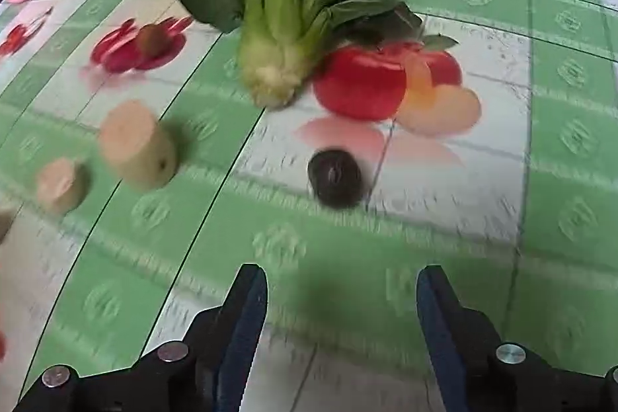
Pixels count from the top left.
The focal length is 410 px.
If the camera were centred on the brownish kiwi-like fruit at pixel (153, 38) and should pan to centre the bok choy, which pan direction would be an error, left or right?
left

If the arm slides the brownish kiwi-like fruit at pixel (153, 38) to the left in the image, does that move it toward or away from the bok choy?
away from

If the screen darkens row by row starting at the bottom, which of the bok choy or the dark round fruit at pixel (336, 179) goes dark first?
the dark round fruit

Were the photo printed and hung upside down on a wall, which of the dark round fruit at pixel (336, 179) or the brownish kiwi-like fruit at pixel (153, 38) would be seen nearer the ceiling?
the dark round fruit

